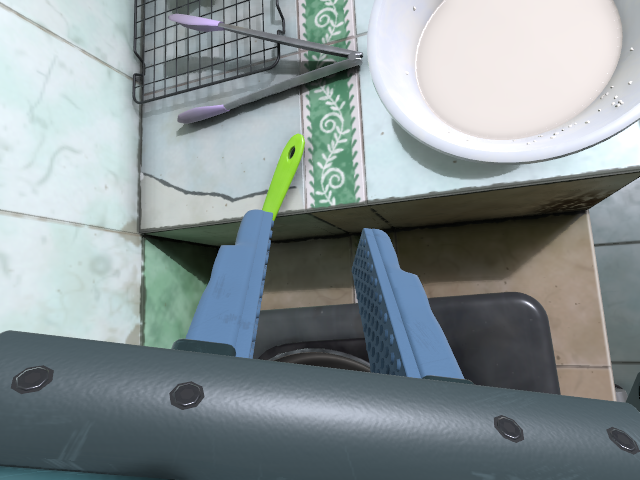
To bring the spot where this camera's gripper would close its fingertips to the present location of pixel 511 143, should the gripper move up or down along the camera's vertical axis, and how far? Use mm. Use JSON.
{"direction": "up", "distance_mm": 81}

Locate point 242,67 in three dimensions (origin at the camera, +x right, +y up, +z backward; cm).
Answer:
(-10.0, 22.3, -50.1)

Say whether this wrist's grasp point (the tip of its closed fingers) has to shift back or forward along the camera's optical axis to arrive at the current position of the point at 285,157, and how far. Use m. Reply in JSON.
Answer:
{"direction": "forward", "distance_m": 0.291}

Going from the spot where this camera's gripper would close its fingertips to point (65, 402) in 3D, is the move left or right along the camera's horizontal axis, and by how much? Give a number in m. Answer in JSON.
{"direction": "left", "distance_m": 0.031}

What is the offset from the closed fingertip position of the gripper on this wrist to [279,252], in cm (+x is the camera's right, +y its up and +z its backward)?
(-6.6, -2.0, -50.5)

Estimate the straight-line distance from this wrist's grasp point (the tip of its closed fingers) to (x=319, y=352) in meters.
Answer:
0.238

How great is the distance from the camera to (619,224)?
101.4 centimetres

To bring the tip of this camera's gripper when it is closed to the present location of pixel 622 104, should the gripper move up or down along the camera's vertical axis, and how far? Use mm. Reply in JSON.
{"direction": "up", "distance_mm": 99}

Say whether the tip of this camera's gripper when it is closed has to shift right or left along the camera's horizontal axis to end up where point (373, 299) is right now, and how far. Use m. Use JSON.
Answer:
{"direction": "right", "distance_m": 0.019}

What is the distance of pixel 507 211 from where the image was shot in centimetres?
49.5

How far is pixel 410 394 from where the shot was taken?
64 mm

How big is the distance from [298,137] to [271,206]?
8.4cm

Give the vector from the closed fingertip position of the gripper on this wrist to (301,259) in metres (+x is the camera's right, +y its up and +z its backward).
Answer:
(-0.028, -0.031, -0.489)

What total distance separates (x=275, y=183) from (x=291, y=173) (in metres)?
0.023

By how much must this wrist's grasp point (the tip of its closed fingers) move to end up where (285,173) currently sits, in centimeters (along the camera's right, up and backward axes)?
(-3.7, 7.7, -29.2)

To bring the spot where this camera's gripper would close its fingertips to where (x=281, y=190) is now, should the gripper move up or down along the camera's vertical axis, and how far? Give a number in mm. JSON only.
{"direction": "up", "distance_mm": 58}

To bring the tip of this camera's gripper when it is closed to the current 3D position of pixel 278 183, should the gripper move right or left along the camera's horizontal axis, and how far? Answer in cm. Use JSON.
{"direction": "left", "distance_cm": 4.6}

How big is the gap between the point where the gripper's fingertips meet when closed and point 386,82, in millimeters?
236

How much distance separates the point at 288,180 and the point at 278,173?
0.59 inches

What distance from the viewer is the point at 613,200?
40.33 inches
